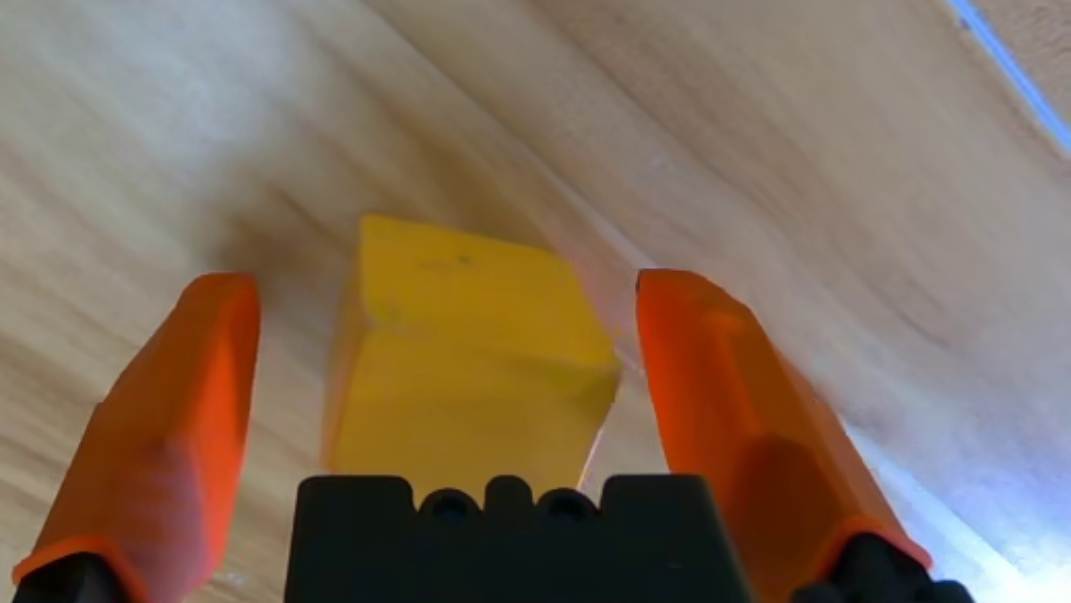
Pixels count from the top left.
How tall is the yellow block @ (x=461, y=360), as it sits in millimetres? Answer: Approximately 37mm.
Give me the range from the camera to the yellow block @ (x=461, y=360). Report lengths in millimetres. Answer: Approximately 118mm.
